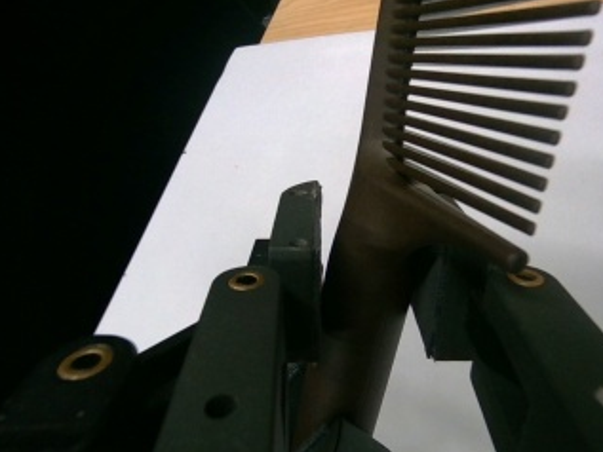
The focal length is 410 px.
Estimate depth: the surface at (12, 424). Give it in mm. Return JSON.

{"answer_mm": 51}

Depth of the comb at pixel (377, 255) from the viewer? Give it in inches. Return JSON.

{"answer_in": 3.4}

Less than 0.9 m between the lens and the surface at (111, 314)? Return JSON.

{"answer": true}

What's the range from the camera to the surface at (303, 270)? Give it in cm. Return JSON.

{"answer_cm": 8.1}

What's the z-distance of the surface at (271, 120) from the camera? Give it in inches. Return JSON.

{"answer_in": 13.8}

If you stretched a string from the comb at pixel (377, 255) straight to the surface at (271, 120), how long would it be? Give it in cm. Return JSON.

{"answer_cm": 28.4}

